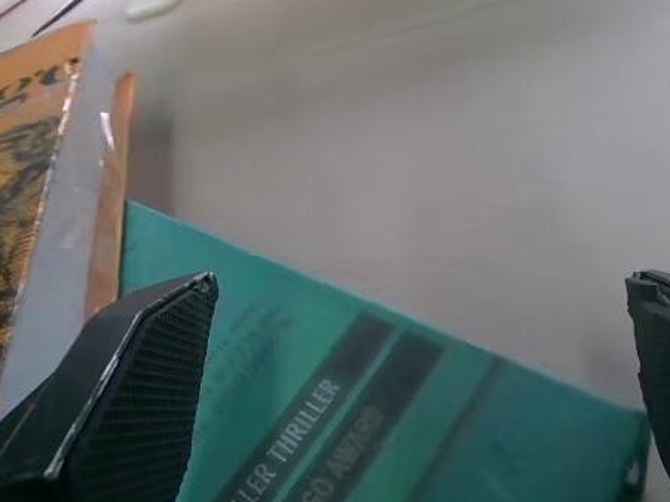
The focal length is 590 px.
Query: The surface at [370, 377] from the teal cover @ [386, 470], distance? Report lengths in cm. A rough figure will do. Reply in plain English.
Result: Somewhere around 2 cm.
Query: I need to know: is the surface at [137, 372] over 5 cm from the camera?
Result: Yes.
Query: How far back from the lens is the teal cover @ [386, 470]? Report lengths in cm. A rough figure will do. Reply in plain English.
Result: Its depth is about 10 cm.
